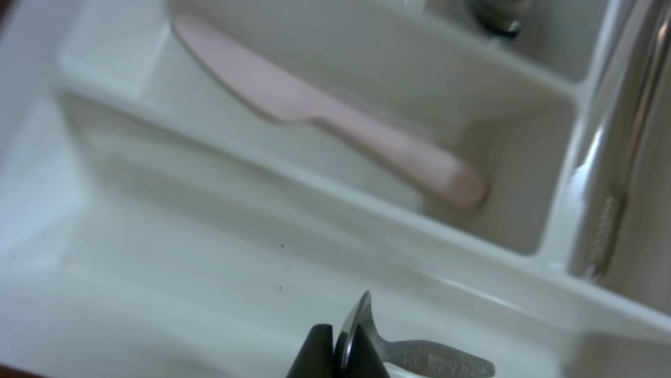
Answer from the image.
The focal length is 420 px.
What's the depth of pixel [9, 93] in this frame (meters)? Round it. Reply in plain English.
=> Along the camera's viewing axis, pixel [9, 93] is 0.14 m out.
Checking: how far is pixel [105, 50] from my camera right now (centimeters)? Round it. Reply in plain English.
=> The distance from the camera to pixel [105, 50] is 16 cm.
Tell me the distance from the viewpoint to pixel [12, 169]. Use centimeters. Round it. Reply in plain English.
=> The depth of pixel [12, 169] is 15 cm.
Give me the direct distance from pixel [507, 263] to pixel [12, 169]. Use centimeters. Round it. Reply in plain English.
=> Measured in 3D, the distance from pixel [507, 263] to pixel [12, 169] is 19 cm.
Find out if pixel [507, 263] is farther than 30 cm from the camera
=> No.
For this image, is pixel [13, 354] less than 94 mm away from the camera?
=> No.
